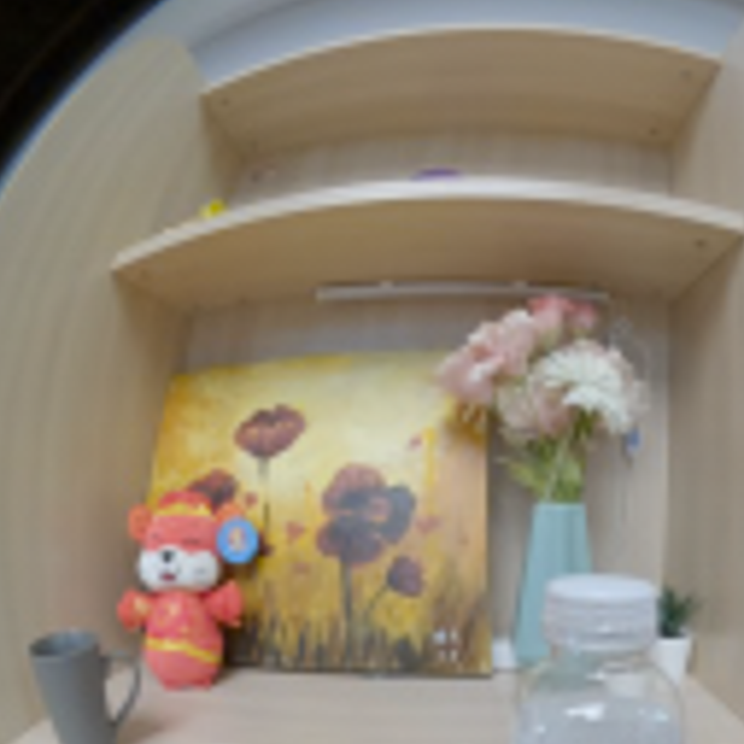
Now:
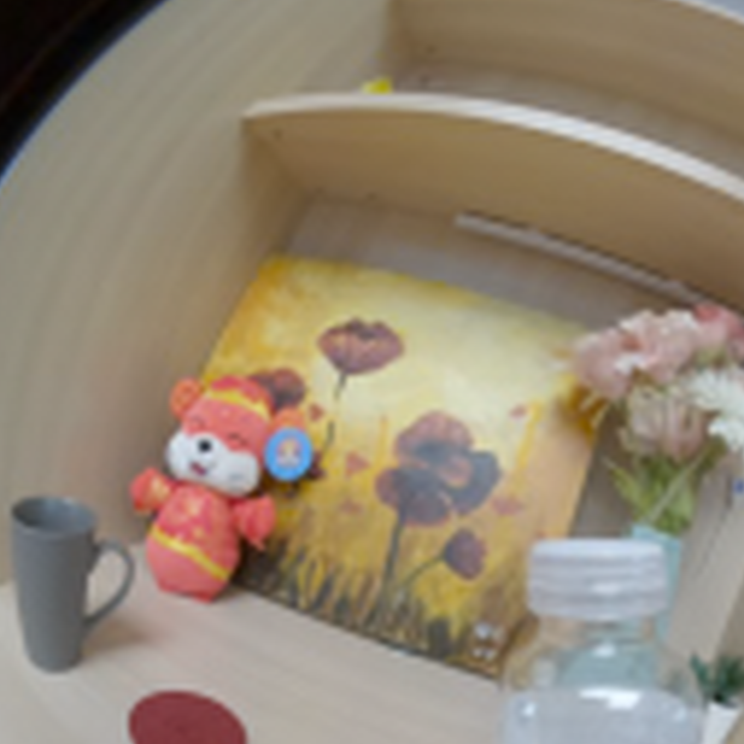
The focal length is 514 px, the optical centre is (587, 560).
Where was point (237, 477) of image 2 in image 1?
[201, 573]
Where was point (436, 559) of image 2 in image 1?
[383, 588]
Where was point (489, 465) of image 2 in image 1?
[403, 496]
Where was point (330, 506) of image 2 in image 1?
[285, 573]
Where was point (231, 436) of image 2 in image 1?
[186, 541]
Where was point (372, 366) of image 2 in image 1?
[284, 445]
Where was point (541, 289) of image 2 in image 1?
[407, 330]
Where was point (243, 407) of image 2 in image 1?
[188, 514]
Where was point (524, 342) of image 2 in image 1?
[403, 381]
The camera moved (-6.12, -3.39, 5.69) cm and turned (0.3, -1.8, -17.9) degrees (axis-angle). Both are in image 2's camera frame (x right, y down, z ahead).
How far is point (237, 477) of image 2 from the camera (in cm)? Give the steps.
In image 1: (201, 573)
Lens distortion: too large to triangulate
Depth ~ 39.8 cm
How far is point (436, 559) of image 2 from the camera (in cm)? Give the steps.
In image 1: (383, 588)
Lens distortion: too large to triangulate
Depth ~ 50.7 cm
